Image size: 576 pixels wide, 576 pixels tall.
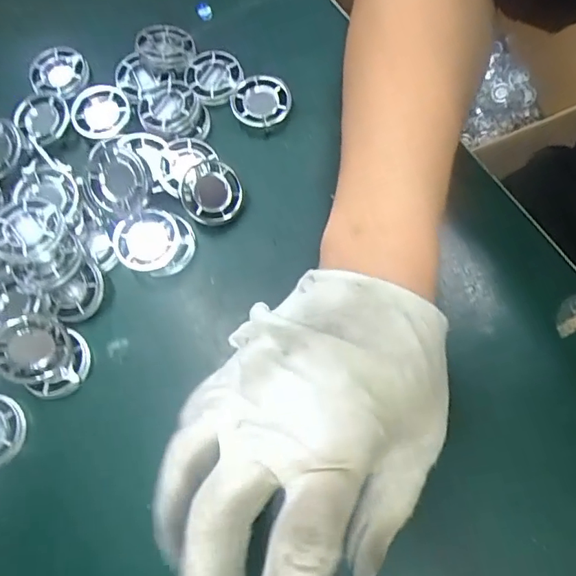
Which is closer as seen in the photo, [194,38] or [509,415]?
[509,415]

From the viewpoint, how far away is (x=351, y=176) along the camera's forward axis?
0.871 feet

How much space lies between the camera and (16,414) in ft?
0.949

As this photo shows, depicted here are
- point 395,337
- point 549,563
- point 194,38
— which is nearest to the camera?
point 395,337

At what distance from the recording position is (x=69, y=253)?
11.53 inches

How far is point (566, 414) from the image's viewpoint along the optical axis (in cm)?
29.5

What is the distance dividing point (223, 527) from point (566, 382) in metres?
0.217

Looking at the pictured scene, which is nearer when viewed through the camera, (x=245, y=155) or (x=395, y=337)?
(x=395, y=337)

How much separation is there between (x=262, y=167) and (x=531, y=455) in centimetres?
23.4

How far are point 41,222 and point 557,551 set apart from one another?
1.108 feet

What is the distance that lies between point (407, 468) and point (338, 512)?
0.150 ft

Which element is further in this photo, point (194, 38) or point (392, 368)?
point (194, 38)

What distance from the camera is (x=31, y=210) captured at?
0.977 ft

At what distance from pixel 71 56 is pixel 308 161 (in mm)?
183

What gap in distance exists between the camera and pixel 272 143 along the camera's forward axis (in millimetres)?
339

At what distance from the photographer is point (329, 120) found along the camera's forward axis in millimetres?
345

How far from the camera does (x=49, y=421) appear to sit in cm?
30.6

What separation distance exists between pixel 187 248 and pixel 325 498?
18.3 cm

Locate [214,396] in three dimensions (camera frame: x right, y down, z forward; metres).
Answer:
(-0.030, 0.044, 0.211)

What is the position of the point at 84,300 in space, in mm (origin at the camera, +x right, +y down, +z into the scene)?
(-118, 7, 304)

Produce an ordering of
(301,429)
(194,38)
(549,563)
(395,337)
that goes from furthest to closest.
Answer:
1. (194,38)
2. (549,563)
3. (395,337)
4. (301,429)

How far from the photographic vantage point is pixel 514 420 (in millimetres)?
305

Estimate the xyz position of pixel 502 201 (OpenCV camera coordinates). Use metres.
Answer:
(0.125, -0.050, 0.306)
